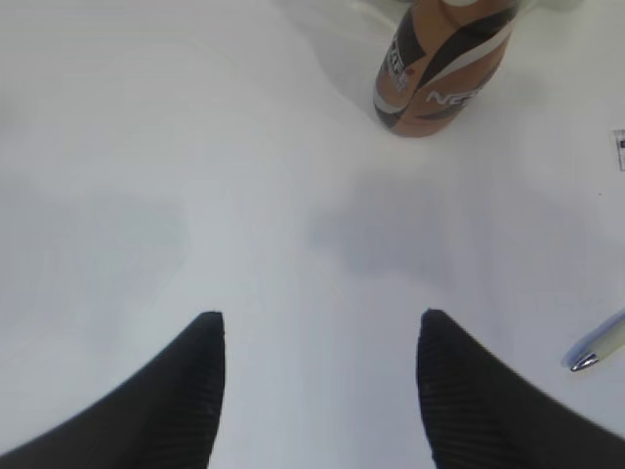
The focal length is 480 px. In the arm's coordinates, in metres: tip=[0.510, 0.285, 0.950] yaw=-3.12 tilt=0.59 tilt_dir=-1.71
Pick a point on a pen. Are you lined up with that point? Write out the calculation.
Pen: at (600, 349)
Going straight down, the gripper lands at: (284, 333)
Gap right in the image ≈ 0.194 m
Gap up in the image ≈ -0.007 m
Image right, in the arm's axes = (cos(yaw), sin(yaw)) = (cos(-3.12), sin(-3.12)) = (-1.000, -0.022)
Image up, in the arm's axes = (-sin(yaw), cos(yaw)) = (0.022, -1.000)
Move = gap right × image right + gap up × image up = 0.194 × (-1.000, -0.022) + (-0.007) × (0.022, -1.000) = (-0.194, 0.003) m
Goal = tip + move = (0.510, 0.285) + (-0.194, 0.003) = (0.316, 0.288) m
Distance to move = √((-0.194)² + 0.003²) = 0.194 m
Lined up (within 0.02 m)? 0.194 ≥ 0.02, so no
